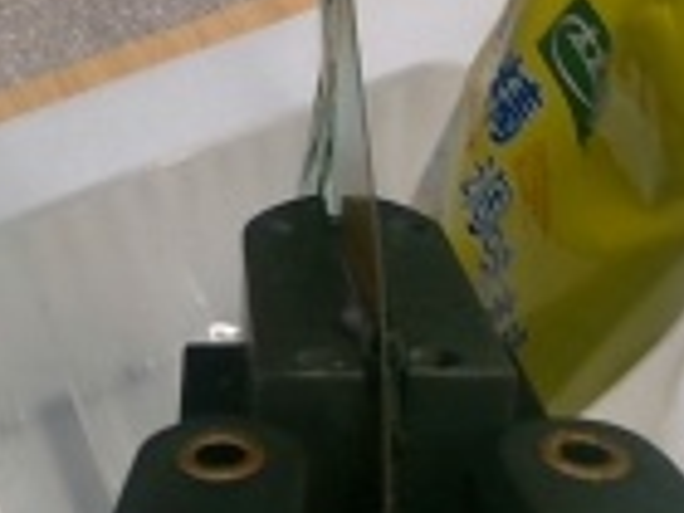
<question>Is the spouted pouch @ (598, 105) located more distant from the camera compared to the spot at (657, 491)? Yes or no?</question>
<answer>Yes</answer>
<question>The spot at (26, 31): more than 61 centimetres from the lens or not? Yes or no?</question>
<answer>Yes</answer>
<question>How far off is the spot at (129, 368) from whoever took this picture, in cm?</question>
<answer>Approx. 39.4 centimetres</answer>
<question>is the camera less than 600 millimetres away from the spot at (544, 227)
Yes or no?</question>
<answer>Yes</answer>
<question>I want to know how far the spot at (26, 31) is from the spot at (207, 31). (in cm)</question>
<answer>Approx. 101.4 centimetres</answer>
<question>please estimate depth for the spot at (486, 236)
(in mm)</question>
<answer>Approx. 278 millimetres</answer>
